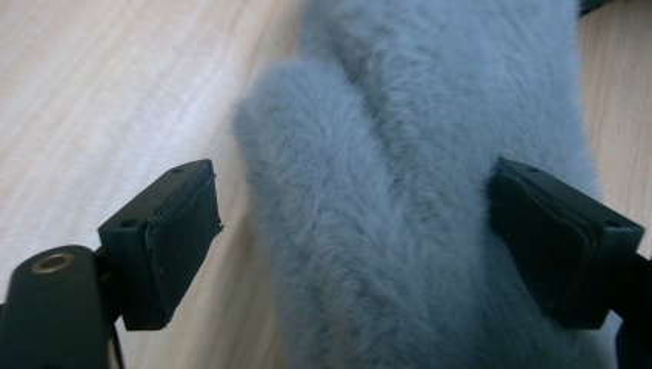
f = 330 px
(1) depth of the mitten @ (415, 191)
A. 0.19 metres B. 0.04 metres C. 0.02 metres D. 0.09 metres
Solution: D. 0.09 metres
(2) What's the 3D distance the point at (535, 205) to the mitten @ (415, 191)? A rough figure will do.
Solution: 0.03 metres
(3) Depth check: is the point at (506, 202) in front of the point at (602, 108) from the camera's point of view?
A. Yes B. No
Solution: A. Yes
